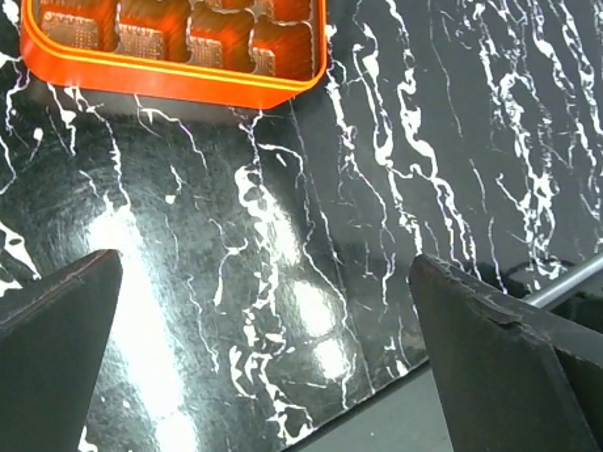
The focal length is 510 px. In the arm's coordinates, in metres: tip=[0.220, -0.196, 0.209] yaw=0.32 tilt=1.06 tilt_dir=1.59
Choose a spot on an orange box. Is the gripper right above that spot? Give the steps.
Orange box: at (140, 29)
Going straight down, the gripper lands at: (121, 261)
Offset right in the picture ≈ 0.003 m
Offset up in the picture ≈ 0.152 m
Picture right, in the arm's axes = (cos(yaw), sin(yaw)) = (cos(0.32), sin(0.32)) = (0.949, 0.315)
Picture up, in the arm's axes = (-sin(yaw), cos(yaw)) = (-0.315, 0.949)
Move = offset right * picture right + offset up * picture up = 0.003 * (0.949, 0.315) + 0.152 * (-0.315, 0.949) = (-0.045, 0.145) m
Goal = tip + move = (0.220, -0.196) + (-0.045, 0.145) = (0.175, -0.051) m
Distance to move = sqrt((-0.045)^2 + 0.145^2) = 0.152 m
Lined up (within 0.02 m)? 0.152 >= 0.02, so no
